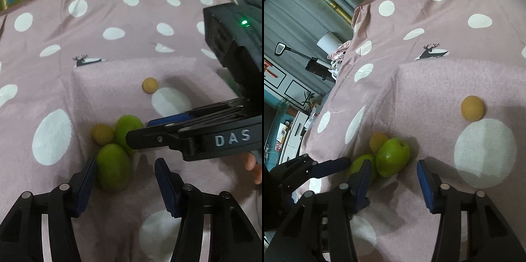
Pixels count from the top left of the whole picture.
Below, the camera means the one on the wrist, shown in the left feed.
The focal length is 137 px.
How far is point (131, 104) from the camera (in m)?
0.204
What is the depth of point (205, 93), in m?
0.216
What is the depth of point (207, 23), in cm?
8.4
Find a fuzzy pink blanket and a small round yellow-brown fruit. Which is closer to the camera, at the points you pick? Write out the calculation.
Fuzzy pink blanket: pixel (118, 78), depth ≈ 21.7 cm
Small round yellow-brown fruit: pixel (102, 134), depth ≈ 15.0 cm
Comparison: 15.0 < 21.7
Closer to the camera: small round yellow-brown fruit
